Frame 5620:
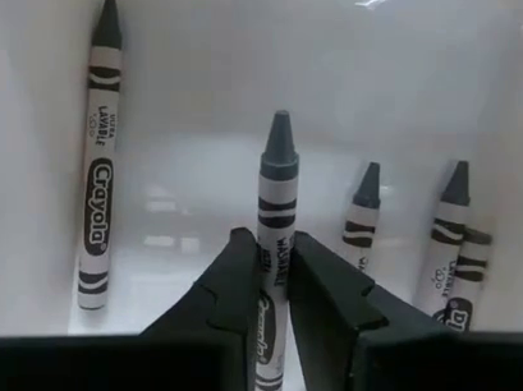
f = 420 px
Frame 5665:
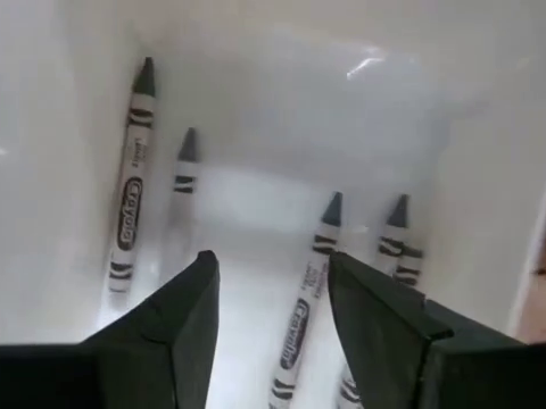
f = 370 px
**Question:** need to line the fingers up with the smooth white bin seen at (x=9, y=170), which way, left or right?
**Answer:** Left.

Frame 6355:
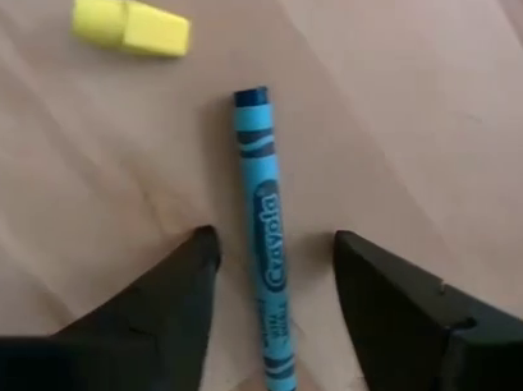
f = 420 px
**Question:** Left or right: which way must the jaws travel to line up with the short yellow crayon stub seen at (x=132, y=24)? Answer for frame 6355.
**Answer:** Left.

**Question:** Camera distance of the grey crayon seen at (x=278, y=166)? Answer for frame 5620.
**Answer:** Approximately 0.097 m.

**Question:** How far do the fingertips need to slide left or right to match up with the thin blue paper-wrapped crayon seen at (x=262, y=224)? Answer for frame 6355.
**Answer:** Left by 0.005 m.

